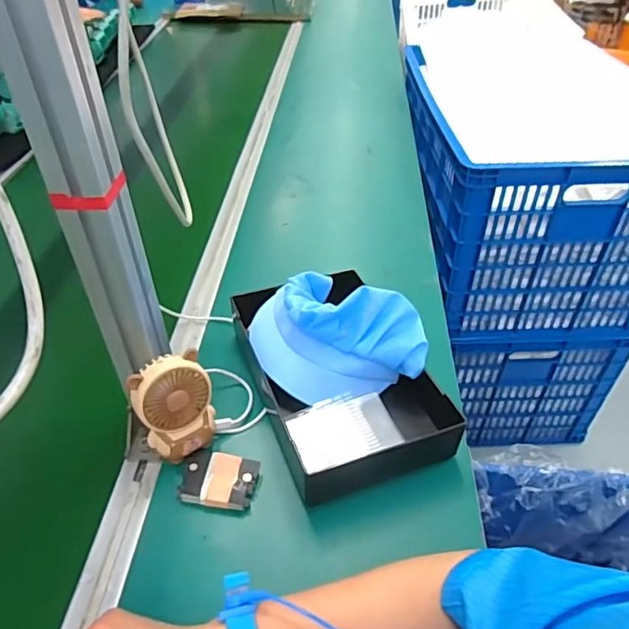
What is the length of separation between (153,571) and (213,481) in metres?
0.091

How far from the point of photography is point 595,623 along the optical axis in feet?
0.875

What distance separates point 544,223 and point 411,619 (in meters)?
0.847

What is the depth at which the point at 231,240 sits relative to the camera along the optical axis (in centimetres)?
85.0

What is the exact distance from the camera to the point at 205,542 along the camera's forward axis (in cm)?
47.0

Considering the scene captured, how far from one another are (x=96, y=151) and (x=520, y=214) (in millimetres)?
839

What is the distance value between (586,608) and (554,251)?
0.924 metres

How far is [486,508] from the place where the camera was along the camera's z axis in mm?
715

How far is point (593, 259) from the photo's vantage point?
1116 mm

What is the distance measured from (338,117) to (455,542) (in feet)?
3.596

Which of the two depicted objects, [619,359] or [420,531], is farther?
[619,359]

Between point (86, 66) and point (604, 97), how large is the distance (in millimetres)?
1400

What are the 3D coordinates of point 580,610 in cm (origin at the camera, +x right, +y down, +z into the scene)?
(14.0, 15.6, 27.9)

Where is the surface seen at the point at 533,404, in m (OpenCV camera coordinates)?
(0.581, 0.240, 1.423)

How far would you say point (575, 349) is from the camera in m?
1.283

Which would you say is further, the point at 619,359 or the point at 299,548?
the point at 619,359

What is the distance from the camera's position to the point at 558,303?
1196 millimetres

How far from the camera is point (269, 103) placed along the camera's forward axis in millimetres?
1315

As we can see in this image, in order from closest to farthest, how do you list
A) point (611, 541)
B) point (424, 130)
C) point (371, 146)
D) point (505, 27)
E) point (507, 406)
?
point (611, 541), point (371, 146), point (424, 130), point (507, 406), point (505, 27)

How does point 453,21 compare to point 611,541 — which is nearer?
point 611,541

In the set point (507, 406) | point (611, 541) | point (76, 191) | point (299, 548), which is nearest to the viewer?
point (76, 191)

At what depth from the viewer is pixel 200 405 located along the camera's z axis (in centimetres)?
51.5

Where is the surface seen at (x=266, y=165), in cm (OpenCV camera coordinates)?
(-9.5, -29.6, 107.7)
